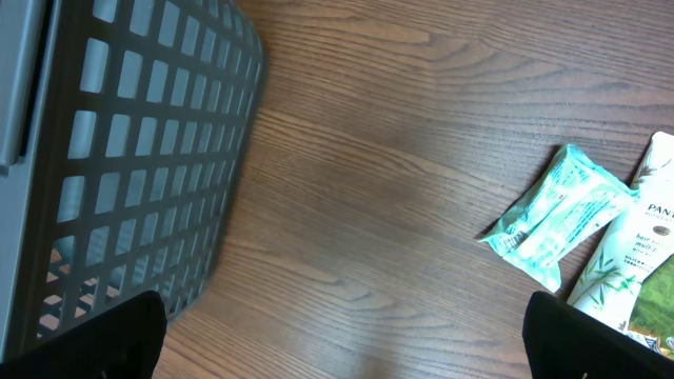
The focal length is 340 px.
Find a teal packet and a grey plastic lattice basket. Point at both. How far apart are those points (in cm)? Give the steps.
Teal packet: pixel (579, 196), depth ≈ 30.4 cm
Grey plastic lattice basket: pixel (120, 166), depth ≈ 21.0 cm
Offset across the image ≈ 35.2 cm
Depth offset = 30.4 − 21.0 = 9.4 cm
Total distance = √(offset across the image² + depth offset²) = √(35.2² + 9.4²) = 36.4 cm
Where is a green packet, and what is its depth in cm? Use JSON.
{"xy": [651, 320], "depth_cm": 30.4}
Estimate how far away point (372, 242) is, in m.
0.386
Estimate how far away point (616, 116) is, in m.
0.315
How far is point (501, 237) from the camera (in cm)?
33.2
